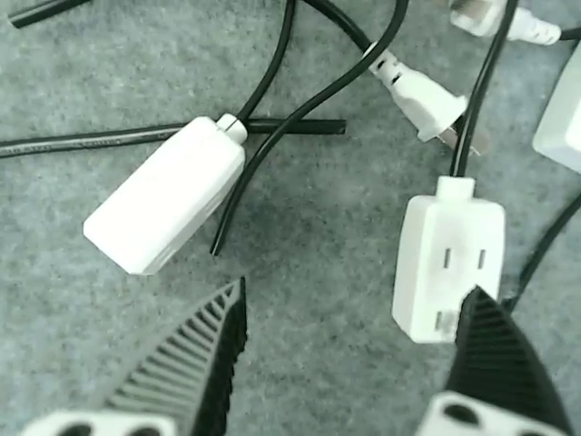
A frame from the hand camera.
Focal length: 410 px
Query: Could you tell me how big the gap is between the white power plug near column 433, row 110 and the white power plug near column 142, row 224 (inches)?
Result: approximately 2.0 inches
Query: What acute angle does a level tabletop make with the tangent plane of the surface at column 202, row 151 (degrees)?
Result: approximately 13°
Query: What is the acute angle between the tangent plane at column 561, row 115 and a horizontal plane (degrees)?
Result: approximately 90°
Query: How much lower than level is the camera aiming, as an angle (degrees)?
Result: approximately 83°
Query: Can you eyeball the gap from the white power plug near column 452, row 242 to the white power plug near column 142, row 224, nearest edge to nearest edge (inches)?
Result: approximately 2.4 inches
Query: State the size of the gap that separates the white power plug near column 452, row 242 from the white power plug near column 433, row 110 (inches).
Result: approximately 0.5 inches
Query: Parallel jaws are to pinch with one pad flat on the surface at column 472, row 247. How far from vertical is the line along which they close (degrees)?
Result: approximately 1°
